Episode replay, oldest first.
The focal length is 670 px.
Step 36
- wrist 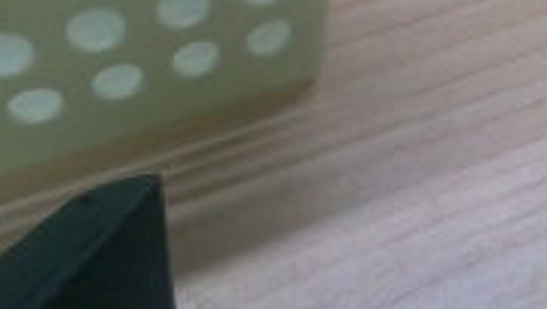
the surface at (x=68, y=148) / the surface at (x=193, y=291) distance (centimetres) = 4.1
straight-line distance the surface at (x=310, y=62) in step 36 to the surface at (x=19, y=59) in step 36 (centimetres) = 6.0
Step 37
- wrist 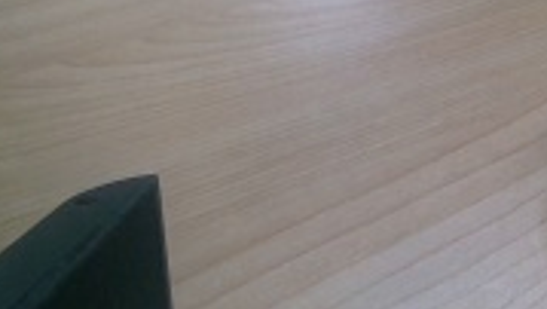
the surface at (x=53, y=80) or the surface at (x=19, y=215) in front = surface at (x=19, y=215)
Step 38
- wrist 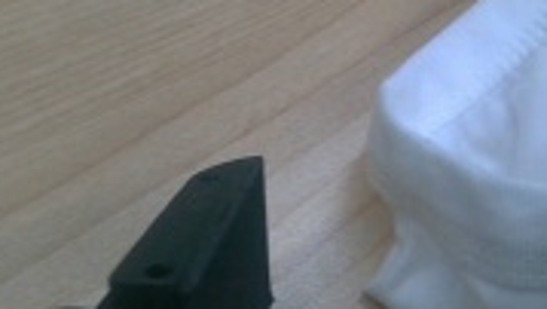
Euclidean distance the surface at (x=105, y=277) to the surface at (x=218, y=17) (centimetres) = 6.5
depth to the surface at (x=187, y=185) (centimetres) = 9.4
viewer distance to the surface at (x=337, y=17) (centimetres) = 16.1
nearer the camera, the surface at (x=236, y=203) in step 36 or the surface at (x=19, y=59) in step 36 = surface at (x=19, y=59) in step 36
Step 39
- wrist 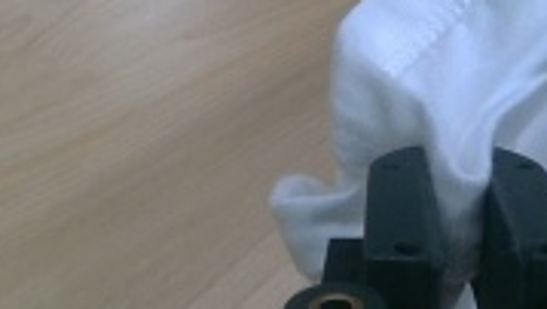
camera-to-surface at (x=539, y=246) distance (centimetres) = 7.3
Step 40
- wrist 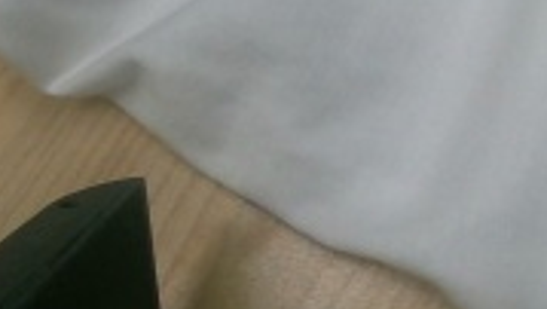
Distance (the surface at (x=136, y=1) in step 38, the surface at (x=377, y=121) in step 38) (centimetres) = 6.9
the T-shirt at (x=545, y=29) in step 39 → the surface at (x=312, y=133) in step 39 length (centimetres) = 17.0
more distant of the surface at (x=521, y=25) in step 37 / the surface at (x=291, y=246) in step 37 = surface at (x=521, y=25) in step 37
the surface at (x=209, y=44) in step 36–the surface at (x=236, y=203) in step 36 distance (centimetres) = 3.4
